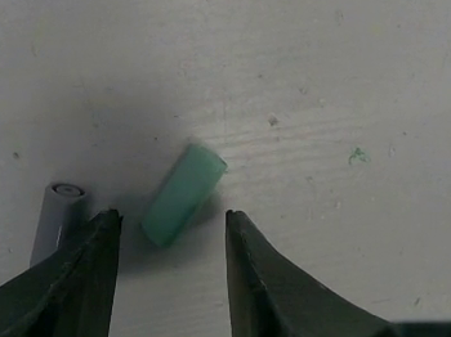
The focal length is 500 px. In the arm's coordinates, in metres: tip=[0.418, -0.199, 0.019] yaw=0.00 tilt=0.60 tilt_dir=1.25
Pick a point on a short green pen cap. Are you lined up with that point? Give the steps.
Short green pen cap: at (183, 193)
Spot straight below the gripper: (174, 214)
Gap right in the picture ≈ 0.003 m
Gap up in the picture ≈ 0.007 m
Picture right, in the arm's axes = (cos(yaw), sin(yaw)) = (cos(0.00), sin(0.00)) = (1.000, 0.000)
Picture up, in the arm's axes = (-sin(yaw), cos(yaw)) = (0.000, 1.000)
Move = gap right × picture right + gap up × picture up = 0.003 × (1.000, 0.000) + 0.007 × (0.000, 1.000) = (0.003, 0.007) m
Goal = tip + move = (0.418, -0.199) + (0.003, 0.007) = (0.421, -0.192) m
Length of the move = √(0.003² + 0.007²) = 0.008 m
Lined up (within 0.02 m)? 0.008 < 0.02, so yes
